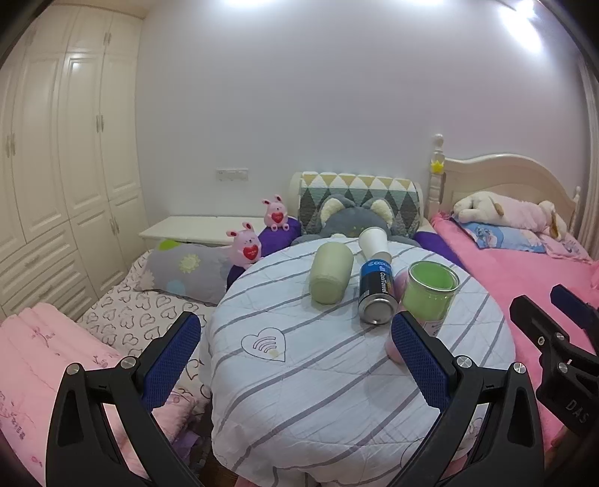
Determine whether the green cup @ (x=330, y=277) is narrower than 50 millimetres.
nope

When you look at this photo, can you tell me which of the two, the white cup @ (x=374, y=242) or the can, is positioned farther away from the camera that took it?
the white cup

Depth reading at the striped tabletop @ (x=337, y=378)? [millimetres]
approx. 250 millimetres

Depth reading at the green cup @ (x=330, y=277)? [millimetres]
approx. 367 millimetres

